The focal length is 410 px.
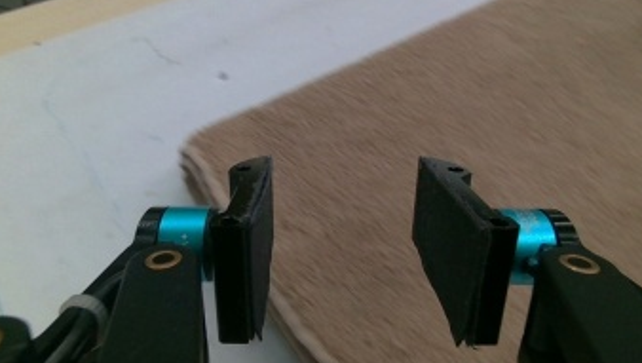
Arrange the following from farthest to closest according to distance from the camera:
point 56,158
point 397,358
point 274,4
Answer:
point 274,4
point 56,158
point 397,358

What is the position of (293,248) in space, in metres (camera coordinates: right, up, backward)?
(-0.012, -0.028, -0.177)

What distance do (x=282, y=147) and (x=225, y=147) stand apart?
0.03m

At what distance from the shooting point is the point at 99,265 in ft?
0.56

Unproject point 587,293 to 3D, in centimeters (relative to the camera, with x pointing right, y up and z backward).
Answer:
(4.0, -1.7, -6.4)

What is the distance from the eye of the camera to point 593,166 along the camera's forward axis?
22.1 cm

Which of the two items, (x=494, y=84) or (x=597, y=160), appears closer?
(x=597, y=160)

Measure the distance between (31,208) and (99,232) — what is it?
0.120 feet

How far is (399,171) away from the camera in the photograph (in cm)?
20.5

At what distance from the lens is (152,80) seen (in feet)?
0.78

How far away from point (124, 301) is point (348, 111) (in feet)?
0.58

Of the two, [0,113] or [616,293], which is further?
[0,113]

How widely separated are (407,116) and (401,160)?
29 mm

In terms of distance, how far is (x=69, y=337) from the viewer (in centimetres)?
6.0

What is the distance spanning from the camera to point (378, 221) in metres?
0.19

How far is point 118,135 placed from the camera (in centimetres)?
21.3

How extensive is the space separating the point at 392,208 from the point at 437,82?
90 mm

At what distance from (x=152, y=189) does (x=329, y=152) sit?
8.8 cm

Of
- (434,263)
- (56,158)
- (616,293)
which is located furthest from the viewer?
(56,158)

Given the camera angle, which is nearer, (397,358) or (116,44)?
(397,358)

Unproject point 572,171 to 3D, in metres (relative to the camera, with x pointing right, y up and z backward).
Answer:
(0.130, 0.005, -0.217)

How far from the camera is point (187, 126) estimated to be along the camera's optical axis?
22.1 centimetres

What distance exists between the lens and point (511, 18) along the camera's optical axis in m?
0.28
